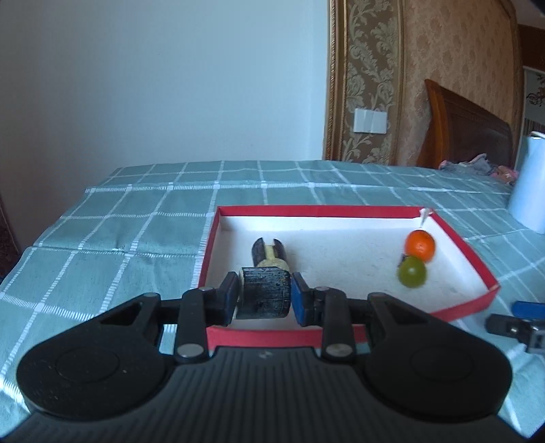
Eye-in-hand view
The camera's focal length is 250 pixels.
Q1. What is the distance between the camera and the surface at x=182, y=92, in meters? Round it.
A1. About 0.69 m.

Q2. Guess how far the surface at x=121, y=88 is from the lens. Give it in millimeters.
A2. About 619 mm.

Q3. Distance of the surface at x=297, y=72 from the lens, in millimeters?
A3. About 777 mm.

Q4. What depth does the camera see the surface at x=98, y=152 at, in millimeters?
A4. About 678 mm.

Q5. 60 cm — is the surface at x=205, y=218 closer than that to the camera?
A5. Yes.

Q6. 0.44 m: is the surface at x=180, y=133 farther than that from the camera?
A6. Yes.

